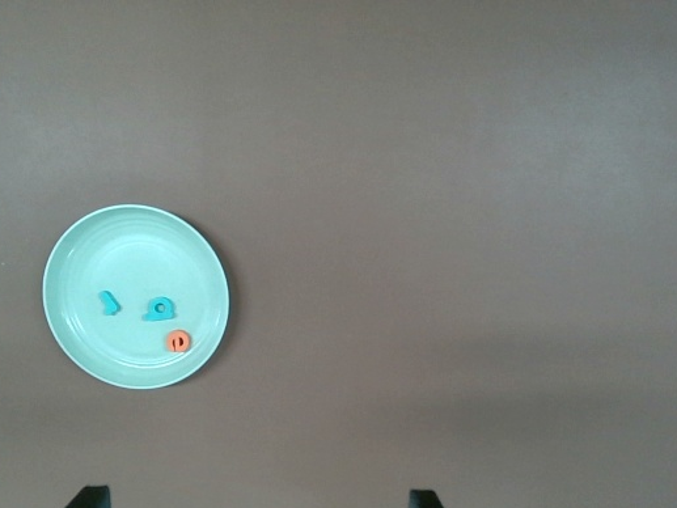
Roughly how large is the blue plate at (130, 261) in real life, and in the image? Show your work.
Physical size: about 19.8 cm
Edge pixels: (43, 296), (228, 296)
Size in pixels = 228 - 43 = 185 px
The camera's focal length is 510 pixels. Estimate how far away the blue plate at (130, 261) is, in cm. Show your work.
Distance from the camera = focal length * physical size / size in pixels = 510 * 19.8 / 185 = 54.6 cm
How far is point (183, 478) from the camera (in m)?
0.604
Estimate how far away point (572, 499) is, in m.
0.601
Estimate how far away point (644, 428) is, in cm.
58.4
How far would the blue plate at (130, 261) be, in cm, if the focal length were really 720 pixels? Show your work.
Distance from the camera = focal length * physical size / size in pixels = 720 * 19.8 / 185 = 77.1 cm
